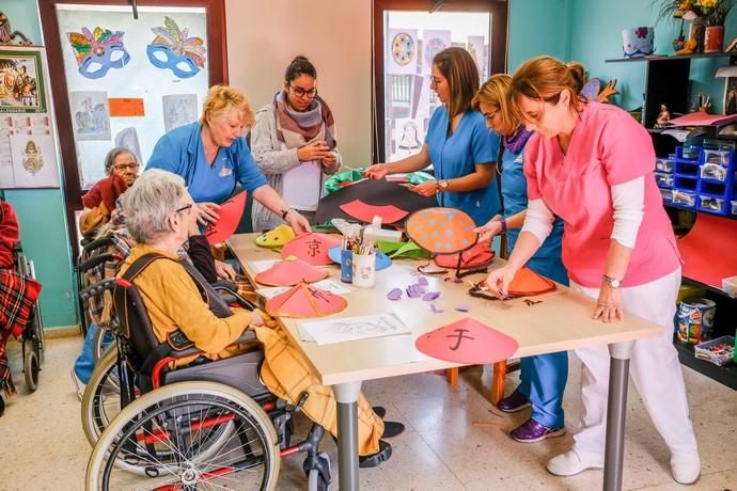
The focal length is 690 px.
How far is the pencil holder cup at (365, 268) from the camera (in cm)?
223.6
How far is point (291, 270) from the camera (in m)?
2.344
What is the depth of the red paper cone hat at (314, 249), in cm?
263.7
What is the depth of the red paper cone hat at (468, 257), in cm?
247.1
